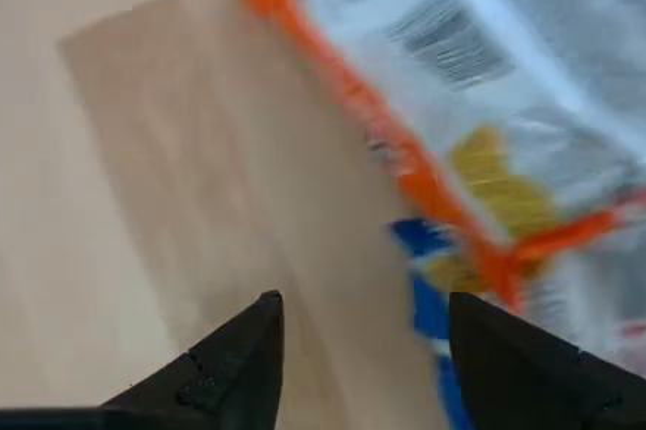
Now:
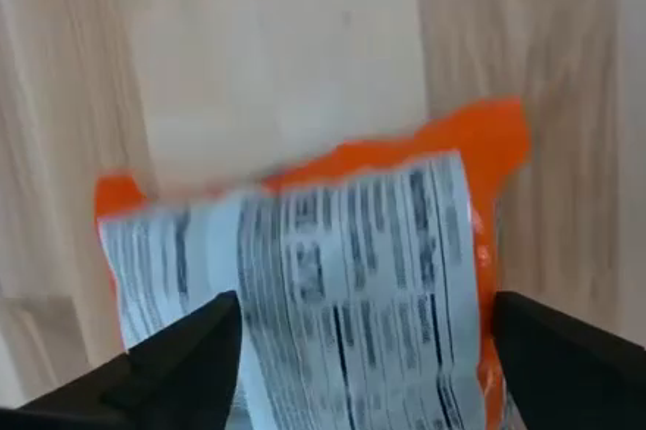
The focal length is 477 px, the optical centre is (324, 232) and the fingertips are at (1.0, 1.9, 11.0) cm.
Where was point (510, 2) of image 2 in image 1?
[158, 130]
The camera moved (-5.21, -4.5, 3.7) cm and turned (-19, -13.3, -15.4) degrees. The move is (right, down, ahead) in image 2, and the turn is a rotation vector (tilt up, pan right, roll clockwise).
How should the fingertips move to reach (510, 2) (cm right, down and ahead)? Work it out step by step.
Match in image 1: (158, 130)
Lens distortion: small
Corrected for the turn = (158, 130) rotated by (19, 13.3, 15.4) degrees = (317, -76)
Disparity in x = 317 - 510 = -193 px
Pixels from centre = 317 - 324 = -7 px
Depth = (focal length * move right - pixels from centre * move ahead) / disparity = (477 * (-5.21) - (-7) * 3.7) / (-193) = (-2485.17 - (-25.9)) / (-193) = -2459.27 / (-193) = 12.7 cm
Right of the camera = (x - centre x) * depth / focal length = (510 - 324) * 12.7 / 477 = 5.0 cm
Down from the camera = (y - centre y) * depth / focal length = (2 - 232) * 12.7 / 477 = -6.1 cm
From the fingertips = (right, down, depth) - fingertips = (5.0, -6.1, 12.7) - (1.0, 1.9, 11.0) = (4.0, -8.0, 1.7) cm
Between the fingers? no
